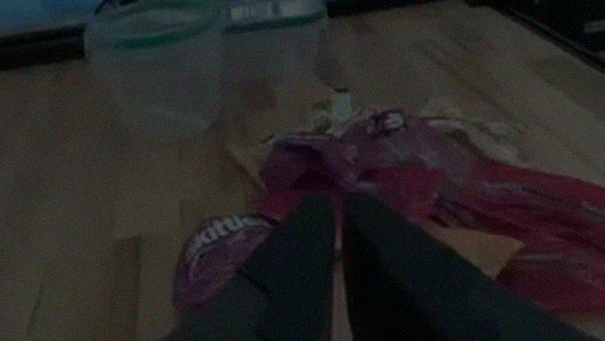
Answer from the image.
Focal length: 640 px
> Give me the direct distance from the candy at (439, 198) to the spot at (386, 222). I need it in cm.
24.5 centimetres
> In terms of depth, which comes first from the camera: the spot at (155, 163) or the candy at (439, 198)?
The candy at (439, 198)
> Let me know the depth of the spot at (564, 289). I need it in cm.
28.0 centimetres
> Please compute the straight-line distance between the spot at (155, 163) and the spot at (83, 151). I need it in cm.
6.8 centimetres
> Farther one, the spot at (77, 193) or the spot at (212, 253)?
The spot at (77, 193)
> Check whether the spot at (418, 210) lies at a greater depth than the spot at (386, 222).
Yes
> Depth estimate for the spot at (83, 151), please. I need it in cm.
47.0 centimetres
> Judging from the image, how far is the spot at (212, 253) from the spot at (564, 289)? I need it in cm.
16.5 centimetres
